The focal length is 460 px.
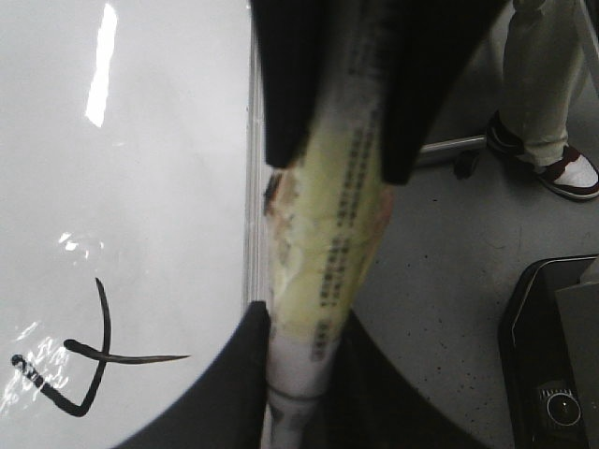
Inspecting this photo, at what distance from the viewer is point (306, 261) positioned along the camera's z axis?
0.088 metres

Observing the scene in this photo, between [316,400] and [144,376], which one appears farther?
[144,376]

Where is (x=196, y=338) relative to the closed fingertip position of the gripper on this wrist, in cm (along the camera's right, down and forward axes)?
(-5.3, 3.5, 12.1)

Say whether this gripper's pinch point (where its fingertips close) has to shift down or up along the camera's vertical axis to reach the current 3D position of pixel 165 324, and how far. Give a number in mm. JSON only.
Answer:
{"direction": "down", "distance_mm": 26}

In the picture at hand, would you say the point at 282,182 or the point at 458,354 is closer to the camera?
the point at 282,182

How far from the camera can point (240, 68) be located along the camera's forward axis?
0.315 metres

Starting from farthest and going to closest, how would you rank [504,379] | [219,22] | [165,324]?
[504,379]
[219,22]
[165,324]

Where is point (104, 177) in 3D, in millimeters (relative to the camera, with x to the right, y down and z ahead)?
(-100, -15, 238)

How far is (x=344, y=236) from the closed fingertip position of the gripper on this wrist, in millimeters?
42

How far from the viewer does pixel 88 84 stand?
249 millimetres

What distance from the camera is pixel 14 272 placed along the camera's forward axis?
0.203m

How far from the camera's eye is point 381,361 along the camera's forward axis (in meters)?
0.086

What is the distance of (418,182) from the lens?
1.162 m

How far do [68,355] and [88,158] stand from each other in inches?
3.77

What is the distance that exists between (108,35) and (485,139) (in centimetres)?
99.5

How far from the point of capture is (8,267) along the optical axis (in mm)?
202

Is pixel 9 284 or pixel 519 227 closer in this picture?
pixel 9 284

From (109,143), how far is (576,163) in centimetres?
104.3

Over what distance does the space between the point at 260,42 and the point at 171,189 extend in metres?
0.194

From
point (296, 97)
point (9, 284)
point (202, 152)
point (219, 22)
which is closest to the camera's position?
point (296, 97)

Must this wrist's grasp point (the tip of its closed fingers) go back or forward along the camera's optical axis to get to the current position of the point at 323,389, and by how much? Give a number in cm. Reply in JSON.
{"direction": "back", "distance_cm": 1.8}

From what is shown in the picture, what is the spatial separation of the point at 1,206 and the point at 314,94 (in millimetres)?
187

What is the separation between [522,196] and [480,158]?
13.5cm

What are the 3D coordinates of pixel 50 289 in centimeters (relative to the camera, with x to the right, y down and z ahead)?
(-11.2, 3.7, 20.8)

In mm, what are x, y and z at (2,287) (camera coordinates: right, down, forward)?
(-127, 35, 198)

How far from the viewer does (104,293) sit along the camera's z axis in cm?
22.0

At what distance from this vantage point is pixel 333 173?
8.2 cm
